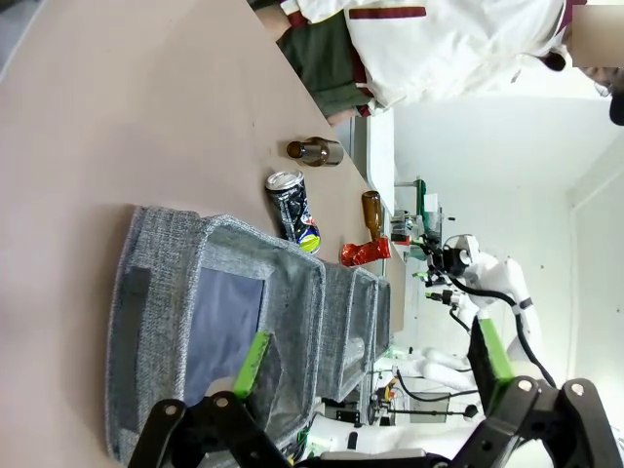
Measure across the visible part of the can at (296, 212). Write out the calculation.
Real size: about 4.5 cm
Endpoints: (278, 218), (308, 209)
Size in pixels = sqrt((308 - 278)^2 + (218 - 209)^2) = 31 px
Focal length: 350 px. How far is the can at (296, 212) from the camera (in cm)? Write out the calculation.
Depth = focal length * real size / size in pixels = 350 * 4.5 / 31 = 50.8 cm
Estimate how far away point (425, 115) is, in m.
2.651
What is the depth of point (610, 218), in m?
2.379
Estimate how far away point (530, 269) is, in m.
3.251
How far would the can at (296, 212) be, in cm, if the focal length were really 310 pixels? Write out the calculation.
Depth = focal length * real size / size in pixels = 310 * 4.5 / 31 = 45.0 cm
